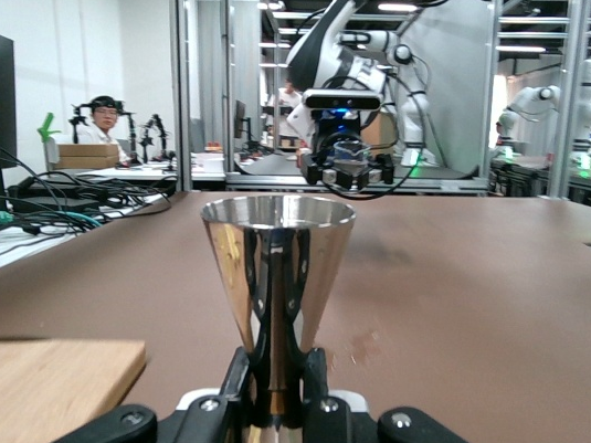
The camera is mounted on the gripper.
Distance (the spot at pixel (545, 425), the spot at pixel (386, 399)) (millimeters): 105
the spot at pixel (423, 398) ↔ the spot at pixel (352, 245) distance (millimeters): 435
farther of the spot at pixel (545, 425) and the spot at pixel (450, 357): spot at pixel (450, 357)
depth diff the spot at pixel (207, 354) - the spot at pixel (423, 398) (millimeters): 63
